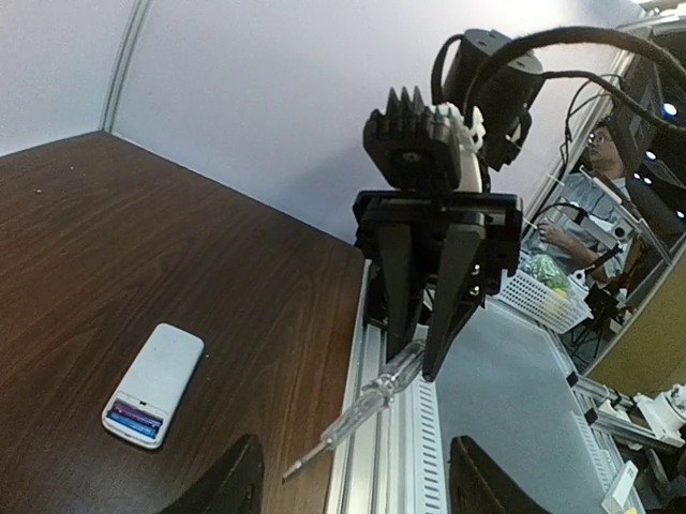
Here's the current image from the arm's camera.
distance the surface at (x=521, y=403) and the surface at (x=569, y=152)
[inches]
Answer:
about 20.5 inches
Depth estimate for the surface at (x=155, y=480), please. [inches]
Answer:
about 8.6 inches
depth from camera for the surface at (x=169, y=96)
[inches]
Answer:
about 27.5 inches
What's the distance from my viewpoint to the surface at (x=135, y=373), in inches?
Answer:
about 10.6 inches
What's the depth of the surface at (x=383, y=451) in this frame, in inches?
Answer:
about 13.5 inches
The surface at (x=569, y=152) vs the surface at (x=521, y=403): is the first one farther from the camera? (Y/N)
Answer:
Y
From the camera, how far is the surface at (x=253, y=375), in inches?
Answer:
about 14.1 inches
